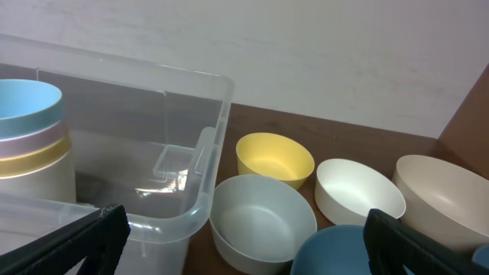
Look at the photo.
If a tag for the gripper must sit beside it facing away from the yellow cup seen at (x=273, y=157), should it go on the gripper's left or right side?
A: right
B: left
B
To find the yellow cup seen at (x=273, y=157) in the image after spotting the blue cup seen at (x=31, y=98), should I look left or right?
A: left
B: right
B
If the camera focused exactly on the yellow cup seen at (x=273, y=157), would the blue cup seen at (x=31, y=98) be blurred because it lies behind the focus or in front of the focus?
A: in front of the focus
B: behind the focus
A
